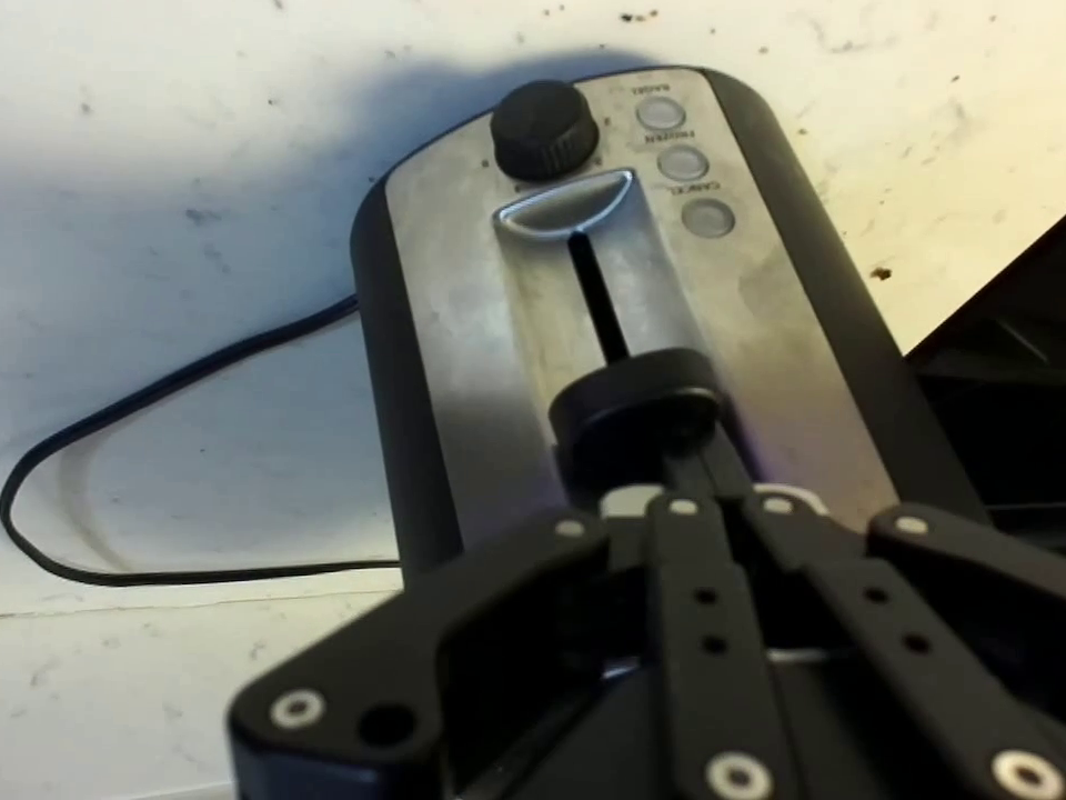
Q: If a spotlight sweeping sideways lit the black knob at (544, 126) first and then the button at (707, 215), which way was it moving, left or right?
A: right
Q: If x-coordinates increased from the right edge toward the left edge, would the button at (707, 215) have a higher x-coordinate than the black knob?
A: no
